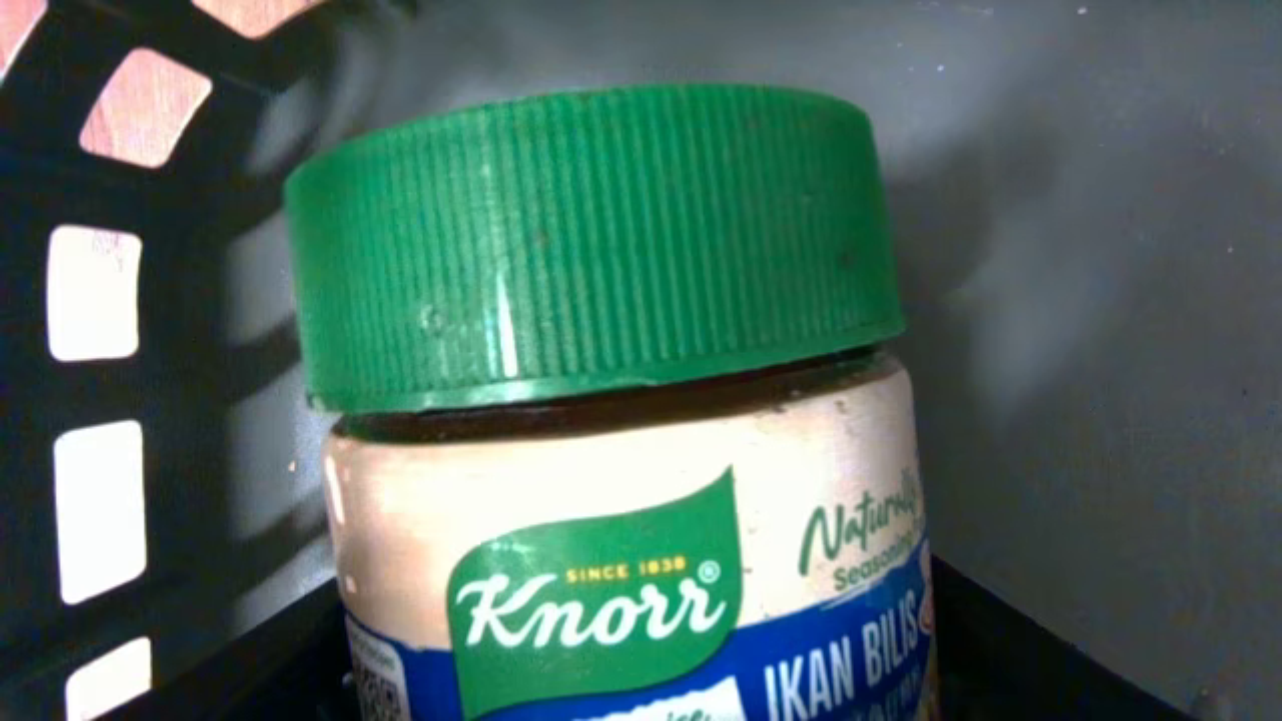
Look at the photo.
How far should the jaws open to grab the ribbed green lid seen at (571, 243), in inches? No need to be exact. 1 inch
